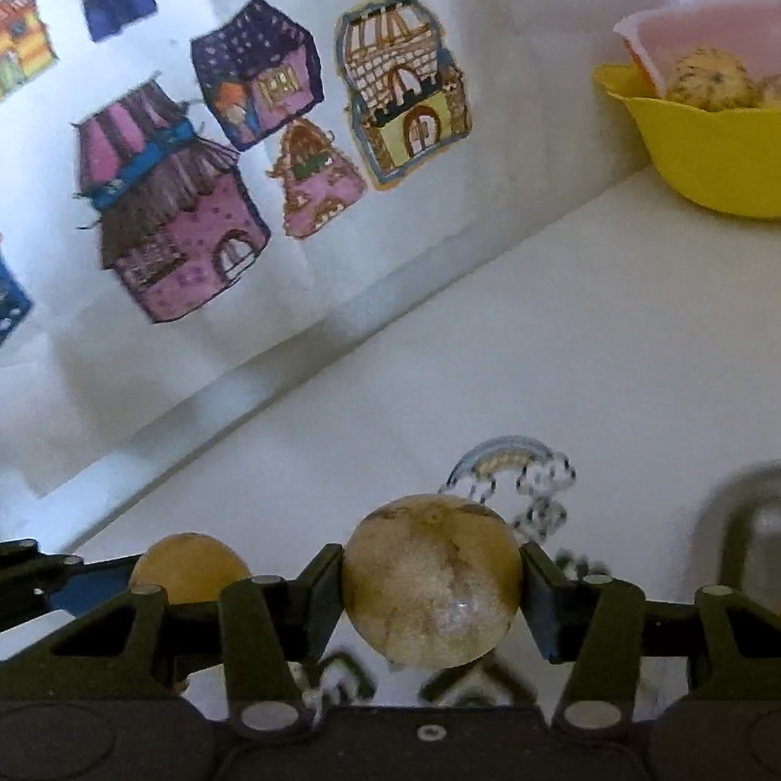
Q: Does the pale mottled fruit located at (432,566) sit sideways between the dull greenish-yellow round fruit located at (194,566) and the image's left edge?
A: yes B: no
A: B
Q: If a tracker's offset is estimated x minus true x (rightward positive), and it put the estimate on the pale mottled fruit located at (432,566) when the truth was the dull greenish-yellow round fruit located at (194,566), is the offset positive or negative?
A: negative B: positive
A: B
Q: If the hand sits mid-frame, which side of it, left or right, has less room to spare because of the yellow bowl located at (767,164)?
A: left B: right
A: B
